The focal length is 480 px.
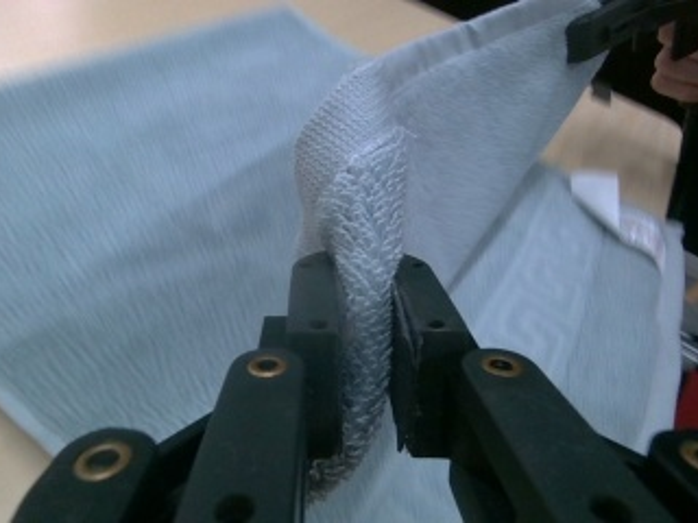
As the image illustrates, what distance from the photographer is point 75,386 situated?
0.168m

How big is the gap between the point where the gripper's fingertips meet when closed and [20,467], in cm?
13.0

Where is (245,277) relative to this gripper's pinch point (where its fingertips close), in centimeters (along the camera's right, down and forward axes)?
(-5.1, 0.0, 11.1)

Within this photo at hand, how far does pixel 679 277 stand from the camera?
32.8 cm

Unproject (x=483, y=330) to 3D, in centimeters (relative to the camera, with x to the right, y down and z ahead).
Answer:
(6.8, 3.5, 24.8)

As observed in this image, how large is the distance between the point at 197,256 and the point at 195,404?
0.247 feet

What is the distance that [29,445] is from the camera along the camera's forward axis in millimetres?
152

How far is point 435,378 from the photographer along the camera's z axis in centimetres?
7.9

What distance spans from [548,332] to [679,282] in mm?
129

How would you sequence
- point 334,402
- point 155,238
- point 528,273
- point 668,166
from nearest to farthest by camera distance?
point 334,402 < point 155,238 < point 528,273 < point 668,166

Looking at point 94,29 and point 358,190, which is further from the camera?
point 94,29

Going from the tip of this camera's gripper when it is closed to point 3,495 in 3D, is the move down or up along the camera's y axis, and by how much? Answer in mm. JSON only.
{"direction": "down", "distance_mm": 67}

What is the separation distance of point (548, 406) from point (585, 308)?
0.242 m

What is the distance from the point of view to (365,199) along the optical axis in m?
0.102

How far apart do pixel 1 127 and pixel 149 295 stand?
0.459 feet

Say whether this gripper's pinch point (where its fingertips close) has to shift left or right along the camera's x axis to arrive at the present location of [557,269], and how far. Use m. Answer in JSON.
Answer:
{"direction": "right", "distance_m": 0.125}

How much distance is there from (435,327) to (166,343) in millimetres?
143

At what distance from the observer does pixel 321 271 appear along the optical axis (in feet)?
0.321

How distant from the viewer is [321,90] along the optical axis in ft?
1.186

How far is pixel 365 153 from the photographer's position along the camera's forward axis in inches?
4.27

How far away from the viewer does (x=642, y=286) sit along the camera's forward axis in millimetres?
309

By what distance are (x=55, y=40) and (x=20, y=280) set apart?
211mm

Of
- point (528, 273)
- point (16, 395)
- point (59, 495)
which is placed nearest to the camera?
point (59, 495)

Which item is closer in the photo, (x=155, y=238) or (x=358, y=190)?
(x=358, y=190)

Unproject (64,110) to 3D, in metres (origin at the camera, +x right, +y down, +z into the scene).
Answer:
(-0.168, -0.090, 0.266)

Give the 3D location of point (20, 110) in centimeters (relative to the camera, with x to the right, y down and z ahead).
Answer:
(-18.8, -8.7, 25.6)

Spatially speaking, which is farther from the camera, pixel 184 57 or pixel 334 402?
pixel 184 57
